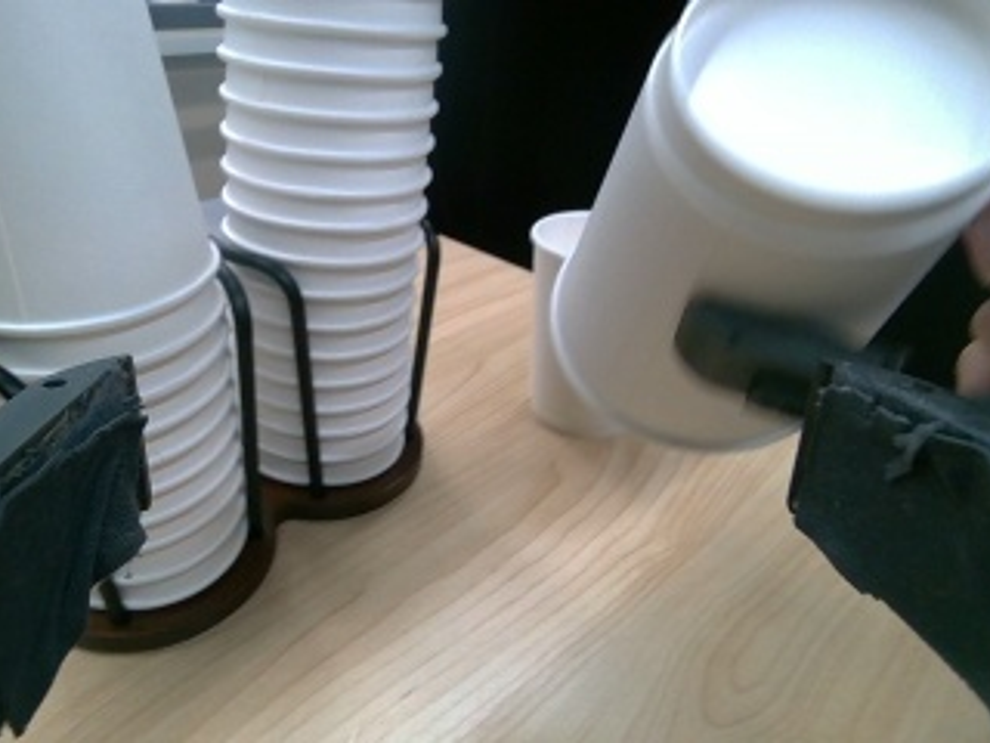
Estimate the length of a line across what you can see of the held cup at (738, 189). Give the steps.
Physical size ≈ 6.5 cm
Opposite edges: (627, 131), (918, 283)
Size in pixels = √((918 − 627)² + (283 − 131)²) = 328 px
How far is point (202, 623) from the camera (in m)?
0.26
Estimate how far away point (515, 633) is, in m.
0.27
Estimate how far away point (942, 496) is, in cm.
6.9
